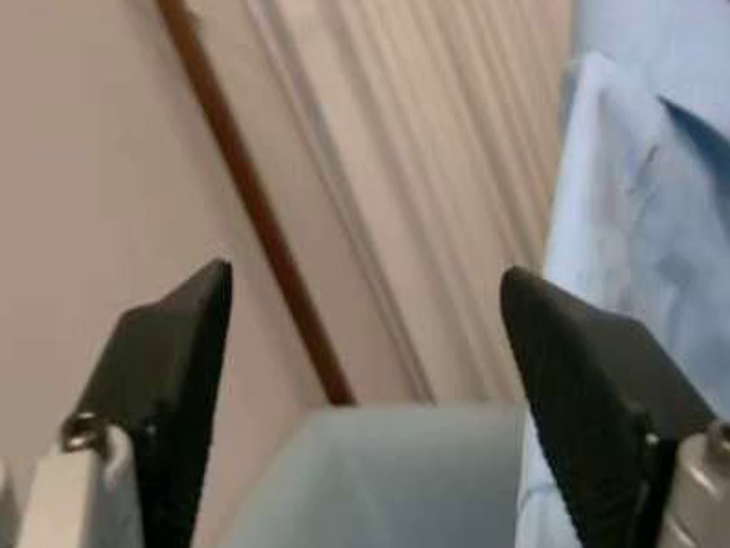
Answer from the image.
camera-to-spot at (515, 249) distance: 1.281 metres.
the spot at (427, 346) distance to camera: 1.364 metres.
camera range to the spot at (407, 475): 0.837 metres.
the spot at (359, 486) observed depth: 0.865 metres.
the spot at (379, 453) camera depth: 0.852 metres.
